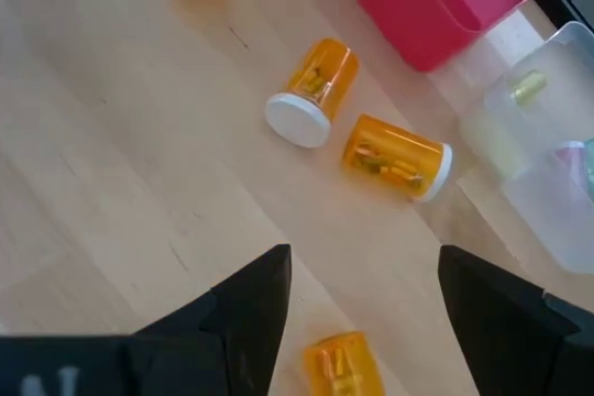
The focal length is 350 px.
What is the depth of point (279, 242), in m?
0.24
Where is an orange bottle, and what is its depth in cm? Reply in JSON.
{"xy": [341, 369], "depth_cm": 21.2}
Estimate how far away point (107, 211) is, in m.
0.21
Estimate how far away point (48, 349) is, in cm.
3.4
